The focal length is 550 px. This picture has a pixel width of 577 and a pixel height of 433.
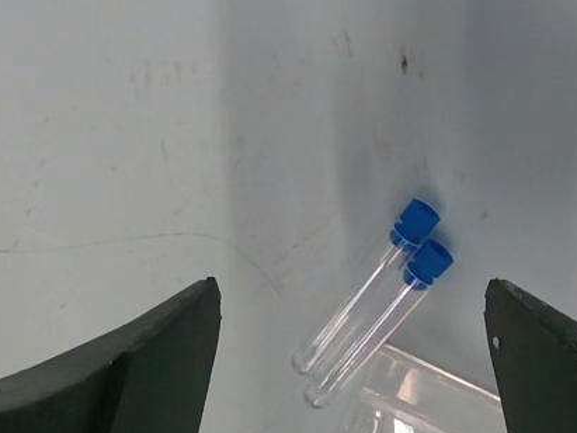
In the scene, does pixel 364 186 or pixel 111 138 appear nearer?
pixel 364 186

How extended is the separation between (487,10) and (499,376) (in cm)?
11.8

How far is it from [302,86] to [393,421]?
0.138 meters

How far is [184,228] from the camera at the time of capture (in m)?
0.240

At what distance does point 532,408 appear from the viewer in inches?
4.10

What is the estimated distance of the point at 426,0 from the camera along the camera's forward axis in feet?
0.600

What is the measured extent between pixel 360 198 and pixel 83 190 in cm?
12.8

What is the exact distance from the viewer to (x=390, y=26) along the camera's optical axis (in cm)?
18.9

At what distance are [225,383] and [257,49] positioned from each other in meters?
0.143

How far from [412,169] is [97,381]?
0.140 m

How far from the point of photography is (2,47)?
0.258 metres

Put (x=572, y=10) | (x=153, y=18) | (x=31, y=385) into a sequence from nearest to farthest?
(x=31, y=385) < (x=572, y=10) < (x=153, y=18)

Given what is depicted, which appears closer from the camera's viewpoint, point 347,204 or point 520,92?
point 520,92

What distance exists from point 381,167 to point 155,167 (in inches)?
3.84

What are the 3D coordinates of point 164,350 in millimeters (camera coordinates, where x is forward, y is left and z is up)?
(109, 24, -26)

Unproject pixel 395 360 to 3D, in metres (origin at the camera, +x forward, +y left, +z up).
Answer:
(0.214, -0.042, -0.057)

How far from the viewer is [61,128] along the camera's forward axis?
10.01 inches

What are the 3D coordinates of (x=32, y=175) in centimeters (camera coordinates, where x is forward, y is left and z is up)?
(26.6, 11.6, 1.9)

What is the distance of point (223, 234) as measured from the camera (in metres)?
0.233

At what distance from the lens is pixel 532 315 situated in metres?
0.105

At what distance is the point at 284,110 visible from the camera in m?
0.211

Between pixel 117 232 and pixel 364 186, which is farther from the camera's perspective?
pixel 117 232

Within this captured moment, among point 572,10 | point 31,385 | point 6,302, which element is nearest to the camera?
point 31,385
